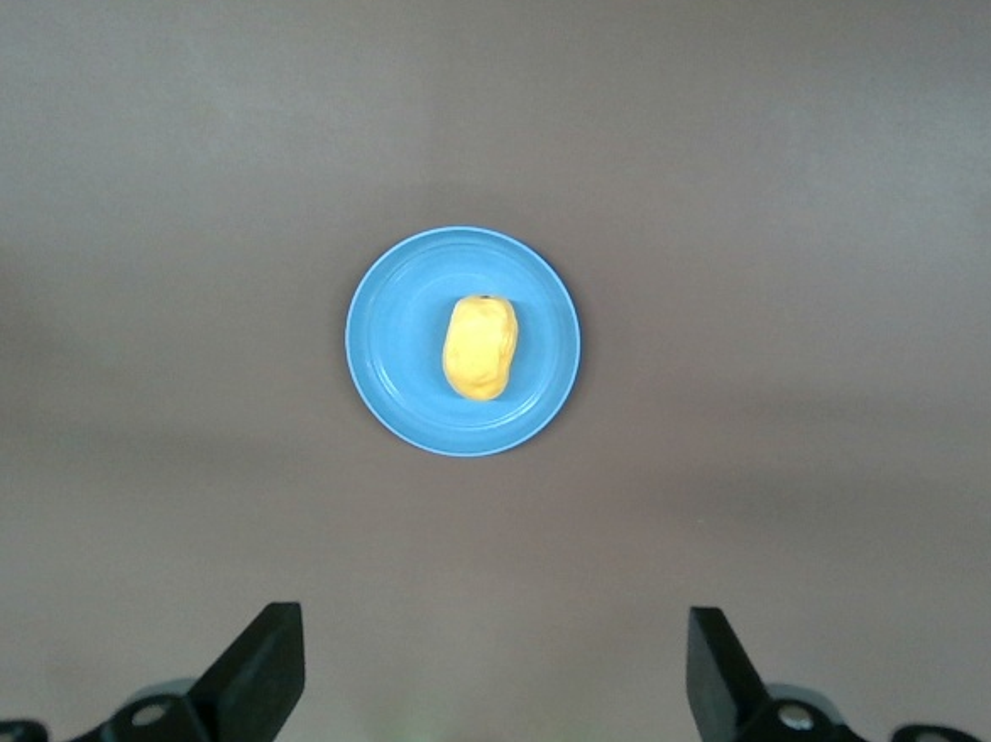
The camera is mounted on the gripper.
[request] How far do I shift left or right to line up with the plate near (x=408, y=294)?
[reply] left 103 millimeters
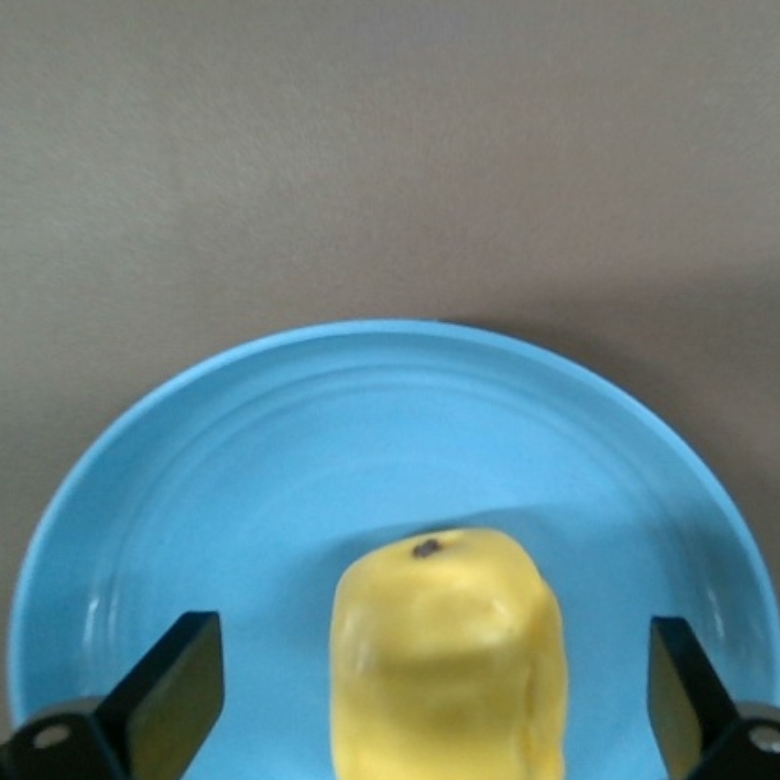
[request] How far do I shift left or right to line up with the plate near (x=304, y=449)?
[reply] left 38 millimeters
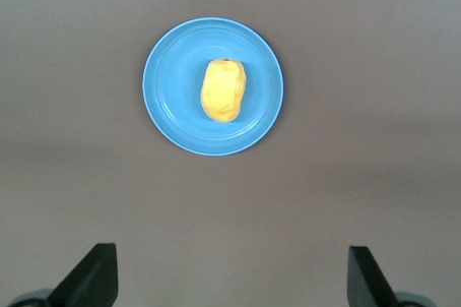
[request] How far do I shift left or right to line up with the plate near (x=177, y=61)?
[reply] left 108 millimeters
